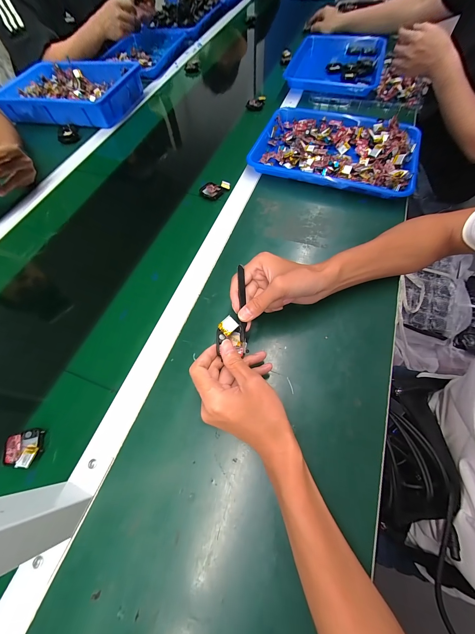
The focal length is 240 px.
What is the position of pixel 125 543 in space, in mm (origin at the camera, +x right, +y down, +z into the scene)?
(-121, 244, 257)

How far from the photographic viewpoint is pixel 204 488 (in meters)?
0.275

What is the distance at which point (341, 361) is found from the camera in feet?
1.094

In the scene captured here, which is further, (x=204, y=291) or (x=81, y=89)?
(x=81, y=89)

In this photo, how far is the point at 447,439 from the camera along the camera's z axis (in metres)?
0.364

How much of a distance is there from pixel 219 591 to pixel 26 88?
3.955 feet

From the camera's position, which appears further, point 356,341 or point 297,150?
point 297,150

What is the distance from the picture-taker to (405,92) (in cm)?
61.9

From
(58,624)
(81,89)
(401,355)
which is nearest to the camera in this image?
(58,624)

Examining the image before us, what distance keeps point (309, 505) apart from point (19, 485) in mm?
330

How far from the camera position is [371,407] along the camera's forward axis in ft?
0.990

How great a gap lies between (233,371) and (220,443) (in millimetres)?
95

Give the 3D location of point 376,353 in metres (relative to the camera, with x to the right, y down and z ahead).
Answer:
(0.196, 0.051, 0.337)

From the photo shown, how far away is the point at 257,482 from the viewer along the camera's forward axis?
273 mm

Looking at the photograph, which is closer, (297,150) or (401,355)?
(297,150)

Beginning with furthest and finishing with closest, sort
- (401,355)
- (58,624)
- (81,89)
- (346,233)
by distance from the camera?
(81,89) → (401,355) → (346,233) → (58,624)

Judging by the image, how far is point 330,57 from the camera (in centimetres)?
76.4

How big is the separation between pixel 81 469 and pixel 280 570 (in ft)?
0.806

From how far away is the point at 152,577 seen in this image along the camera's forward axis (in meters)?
0.244

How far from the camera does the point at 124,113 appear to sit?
670 mm

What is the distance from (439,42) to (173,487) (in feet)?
3.157

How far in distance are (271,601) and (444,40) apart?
98.5 centimetres

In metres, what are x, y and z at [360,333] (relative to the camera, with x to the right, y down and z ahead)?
(0.179, 0.024, 0.350)
